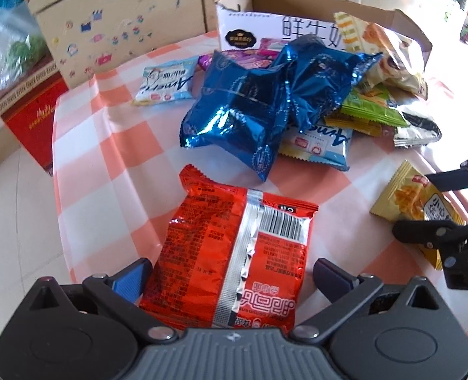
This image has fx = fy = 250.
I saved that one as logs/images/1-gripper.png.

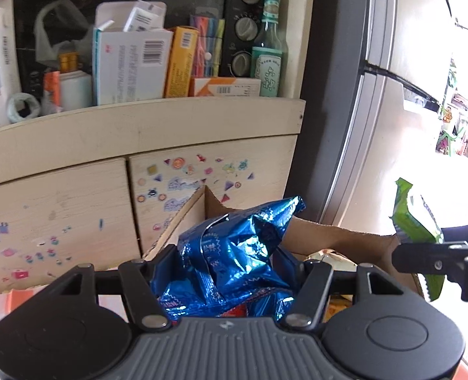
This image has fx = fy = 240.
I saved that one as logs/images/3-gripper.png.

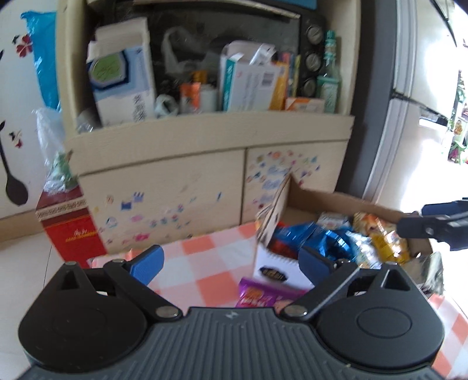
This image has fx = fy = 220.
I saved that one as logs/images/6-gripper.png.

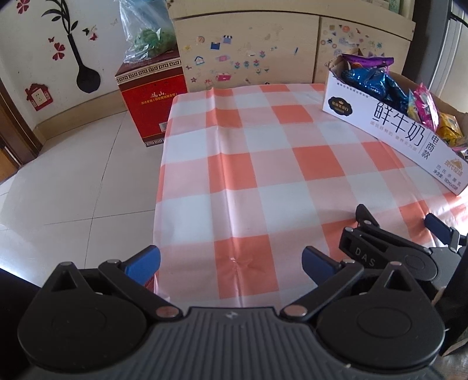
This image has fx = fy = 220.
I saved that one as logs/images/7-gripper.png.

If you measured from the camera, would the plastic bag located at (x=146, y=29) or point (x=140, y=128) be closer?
the plastic bag located at (x=146, y=29)
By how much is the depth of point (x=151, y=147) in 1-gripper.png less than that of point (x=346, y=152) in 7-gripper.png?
0.05 meters
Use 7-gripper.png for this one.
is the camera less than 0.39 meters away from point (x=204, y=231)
yep
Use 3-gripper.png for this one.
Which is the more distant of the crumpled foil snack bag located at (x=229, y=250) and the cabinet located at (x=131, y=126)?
the cabinet
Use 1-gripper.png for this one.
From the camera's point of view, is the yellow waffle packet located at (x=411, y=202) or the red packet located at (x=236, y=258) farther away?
the yellow waffle packet
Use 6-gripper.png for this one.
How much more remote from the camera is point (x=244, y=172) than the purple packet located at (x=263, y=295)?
0.11 meters
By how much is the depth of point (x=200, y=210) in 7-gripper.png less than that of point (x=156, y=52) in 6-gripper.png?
0.06 meters
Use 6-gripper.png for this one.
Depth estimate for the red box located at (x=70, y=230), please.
0.46 meters
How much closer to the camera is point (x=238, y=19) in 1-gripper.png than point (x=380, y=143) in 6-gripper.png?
0.17 meters
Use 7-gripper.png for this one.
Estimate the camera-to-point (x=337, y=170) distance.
0.24 meters
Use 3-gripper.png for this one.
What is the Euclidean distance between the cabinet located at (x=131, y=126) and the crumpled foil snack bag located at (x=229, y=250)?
0.19 meters
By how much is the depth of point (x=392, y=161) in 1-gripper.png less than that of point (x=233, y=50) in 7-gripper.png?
0.15 meters
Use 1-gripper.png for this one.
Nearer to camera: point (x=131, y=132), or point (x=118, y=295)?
point (x=118, y=295)
